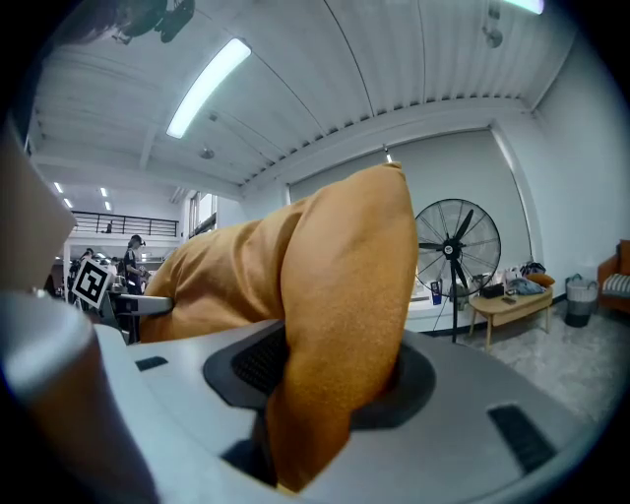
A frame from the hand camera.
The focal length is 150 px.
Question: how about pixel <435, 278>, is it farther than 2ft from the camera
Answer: Yes.

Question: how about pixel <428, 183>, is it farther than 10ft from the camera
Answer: No.

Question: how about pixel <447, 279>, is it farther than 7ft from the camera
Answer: No.

